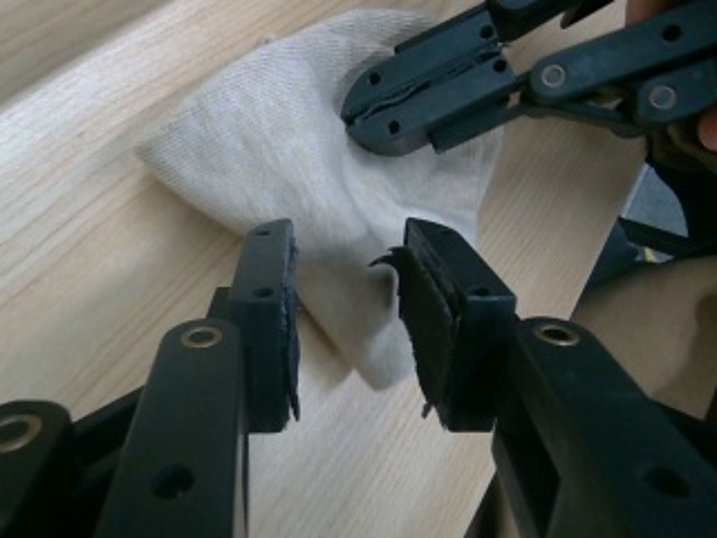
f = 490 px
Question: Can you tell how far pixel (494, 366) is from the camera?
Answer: 7.2 cm

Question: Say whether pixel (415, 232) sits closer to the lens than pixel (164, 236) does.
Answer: yes

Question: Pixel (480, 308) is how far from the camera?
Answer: 6.9 cm

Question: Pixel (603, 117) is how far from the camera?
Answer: 11.7 cm

